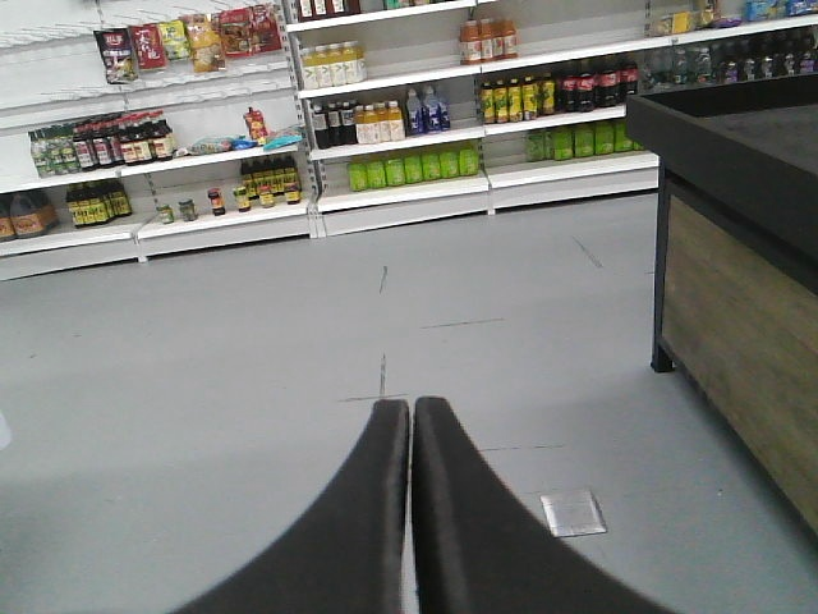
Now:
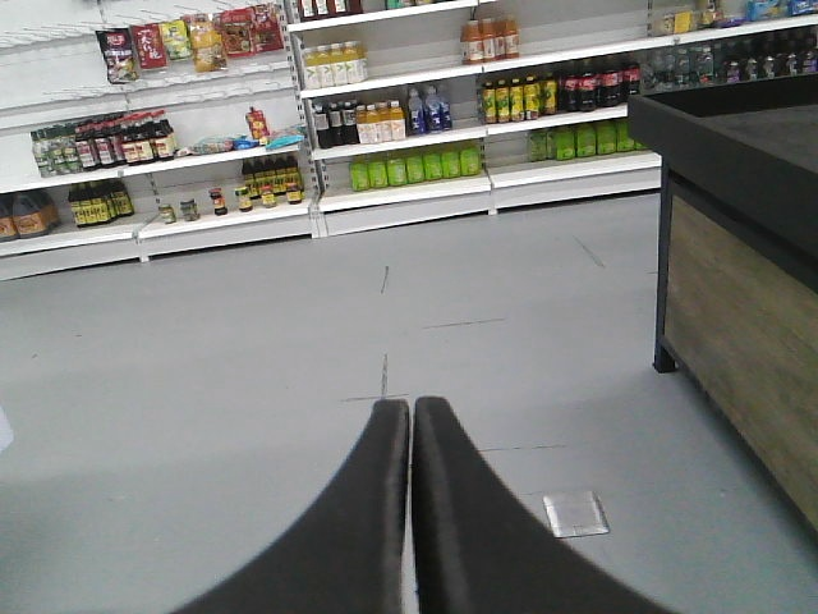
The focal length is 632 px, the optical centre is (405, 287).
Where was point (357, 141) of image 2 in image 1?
[355, 141]
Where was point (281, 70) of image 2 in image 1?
[280, 71]
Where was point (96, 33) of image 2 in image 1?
[94, 34]
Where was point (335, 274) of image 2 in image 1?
[334, 274]
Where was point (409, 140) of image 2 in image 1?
[408, 140]
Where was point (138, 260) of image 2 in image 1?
[137, 260]
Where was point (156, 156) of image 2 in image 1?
[154, 156]
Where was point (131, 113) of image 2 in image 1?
[129, 113]
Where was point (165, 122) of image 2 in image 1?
[163, 122]
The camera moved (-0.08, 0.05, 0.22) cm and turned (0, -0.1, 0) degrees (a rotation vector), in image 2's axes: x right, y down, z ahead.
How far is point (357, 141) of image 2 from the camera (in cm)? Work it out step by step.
Match in image 1: (355, 141)
Lens distortion: small
Corrected for the turn = (355, 141) rotated by (0, 0.1, 0) degrees = (356, 141)
Shift in x = 356 − 357 = -1 px, too small to triangulate
Depth by eye ≈ 324.2 cm
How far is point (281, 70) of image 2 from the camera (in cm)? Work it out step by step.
Match in image 1: (280, 71)
Lens distortion: small
Corrected for the turn = (280, 71) rotated by (0, 0.1, 0) degrees = (281, 71)
Shift in y = 71 − 70 = 1 px, too small to triangulate
Depth by eye ≈ 333.6 cm
